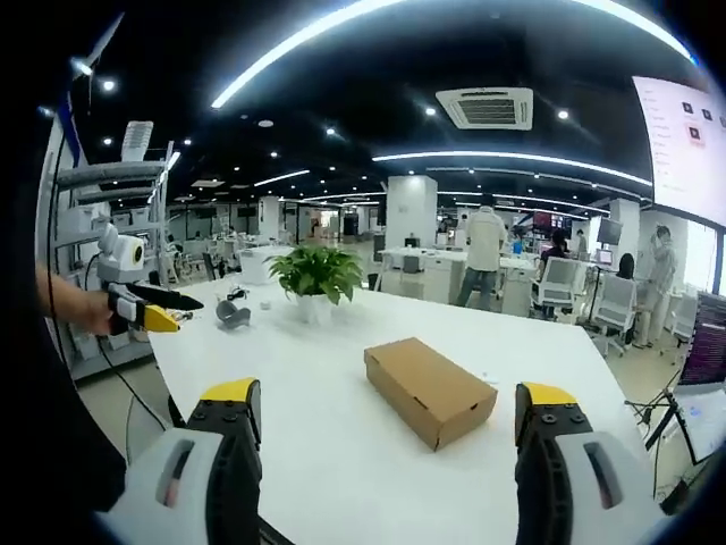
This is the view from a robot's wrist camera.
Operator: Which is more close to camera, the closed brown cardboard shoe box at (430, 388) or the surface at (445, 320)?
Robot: The closed brown cardboard shoe box at (430, 388).
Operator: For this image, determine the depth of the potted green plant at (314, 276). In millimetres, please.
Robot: 870 millimetres.
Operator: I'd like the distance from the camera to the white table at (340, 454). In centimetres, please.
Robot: 34.4 centimetres.
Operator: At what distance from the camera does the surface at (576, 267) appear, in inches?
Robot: 79.2 inches.
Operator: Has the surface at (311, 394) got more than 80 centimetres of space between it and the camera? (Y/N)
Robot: N.
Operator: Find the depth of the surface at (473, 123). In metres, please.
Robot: 2.250 metres.
